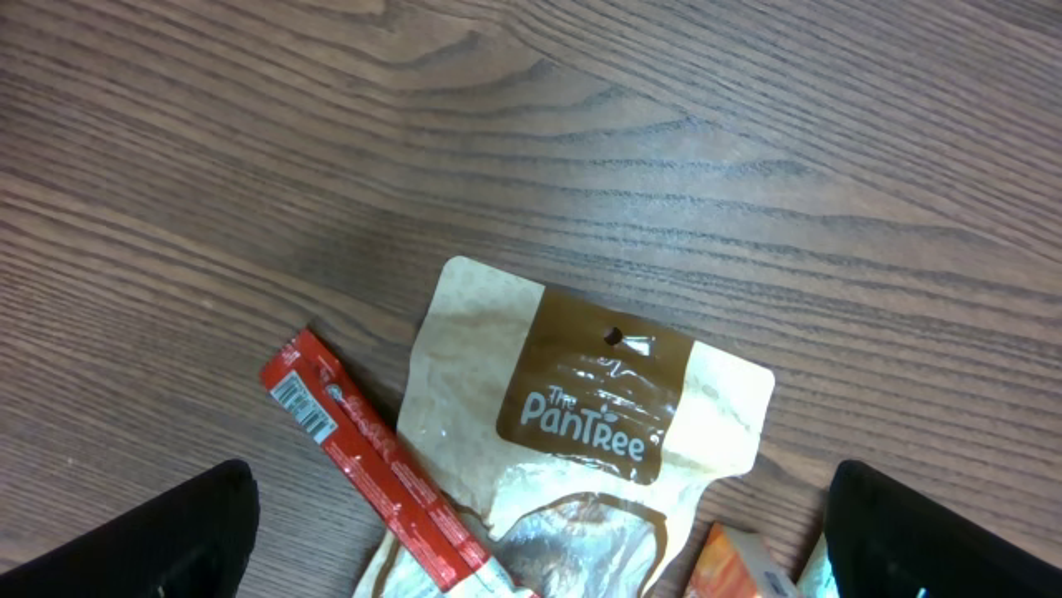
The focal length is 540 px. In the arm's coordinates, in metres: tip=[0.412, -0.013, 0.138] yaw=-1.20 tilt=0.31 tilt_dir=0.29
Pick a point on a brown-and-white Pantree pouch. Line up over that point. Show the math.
Brown-and-white Pantree pouch: at (576, 417)
Where the gripper would land: (521, 336)
Offset right in the image: about 0.023 m
Offset up in the image: about -0.032 m
Image right, in the arm's axes = (cos(yaw), sin(yaw)) = (cos(-1.20), sin(-1.20)) = (0.362, -0.932)
Image up, in the arm's axes = (-sin(yaw), cos(yaw)) = (0.932, 0.362)
Move = offset right * image right + offset up * image up = 0.023 * (0.362, -0.932) + (-0.032) * (0.932, 0.362) = (-0.021, -0.033) m
Target = tip + move = (0.412, -0.013) + (-0.021, -0.033) = (0.391, -0.046) m
Length of the move = sqrt((-0.021)^2 + (-0.033)^2) = 0.039 m
Lined up before the move (within 0.02 m)? 0.039 >= 0.02, so no
